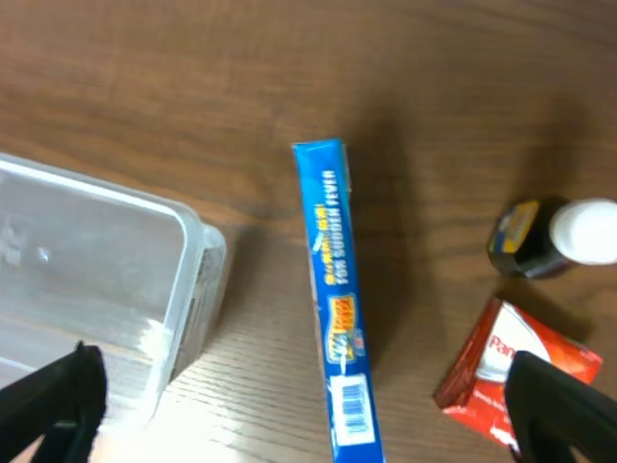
Prompt: If the gripper must avoid moving toward the white cap near 567,237, should it shift right or left in the camera image?
Response: Left.

Prompt: Suppose the white cap near 567,237 gets nudged to the left in the picture; would it end up more centred?
Response: Yes.

